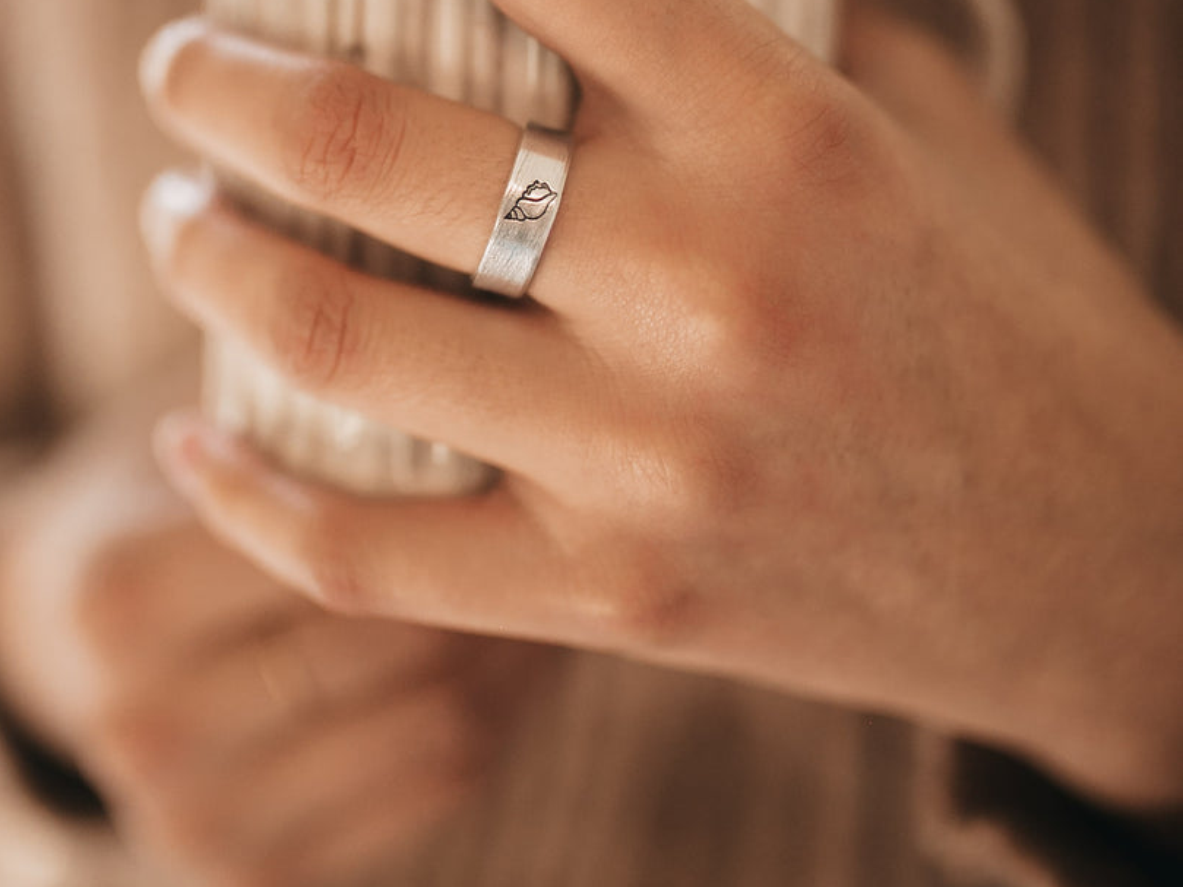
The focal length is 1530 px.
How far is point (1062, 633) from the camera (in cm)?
21.5
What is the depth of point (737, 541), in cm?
19.6
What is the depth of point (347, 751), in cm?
27.5
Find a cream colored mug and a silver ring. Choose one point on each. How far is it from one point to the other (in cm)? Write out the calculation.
Cream colored mug: pixel (464, 46), depth ~ 19.0 cm
Silver ring: pixel (525, 212), depth ~ 18.1 cm
Difference in the image plane ~ 2.2 cm
Depth difference = 19.0 - 18.1 = 0.9 cm
Straight-line distance = sqrt(difference in the image plane**2 + depth difference**2) = sqrt(2.2**2 + 0.9**2) = 2.4 cm
